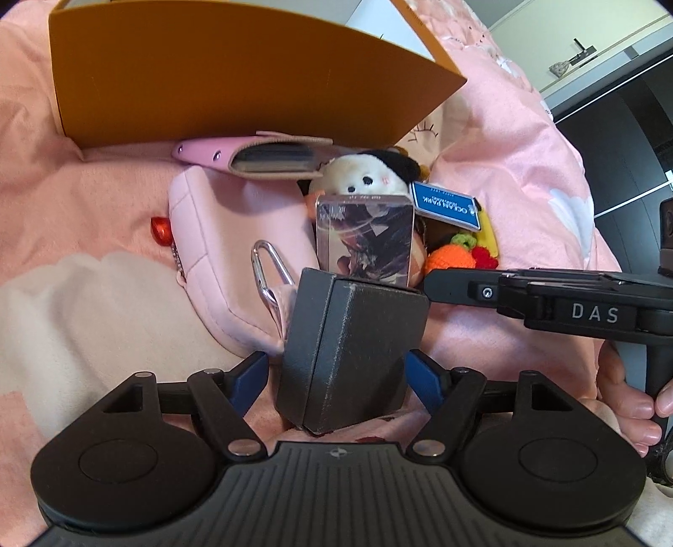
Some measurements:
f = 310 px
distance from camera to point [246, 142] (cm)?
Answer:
14.6
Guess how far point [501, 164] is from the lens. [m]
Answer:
0.331
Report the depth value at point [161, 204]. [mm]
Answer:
171
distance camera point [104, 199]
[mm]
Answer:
146
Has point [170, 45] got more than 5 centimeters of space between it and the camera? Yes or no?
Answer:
Yes
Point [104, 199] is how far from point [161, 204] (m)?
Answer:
0.038
